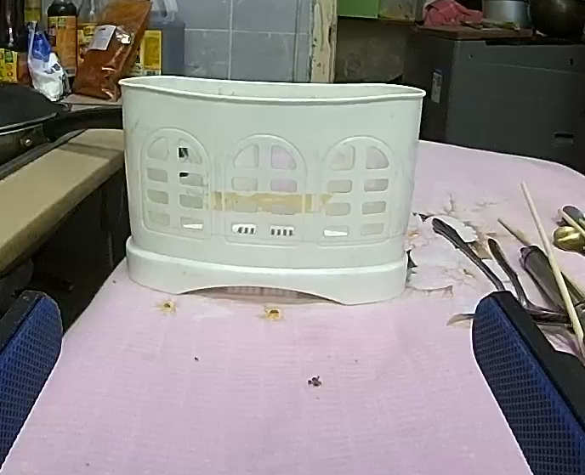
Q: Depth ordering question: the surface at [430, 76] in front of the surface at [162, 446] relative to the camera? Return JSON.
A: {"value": false}
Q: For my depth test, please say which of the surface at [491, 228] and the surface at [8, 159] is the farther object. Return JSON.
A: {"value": "surface at [8, 159]"}
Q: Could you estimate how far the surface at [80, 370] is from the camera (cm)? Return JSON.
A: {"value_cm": 24}
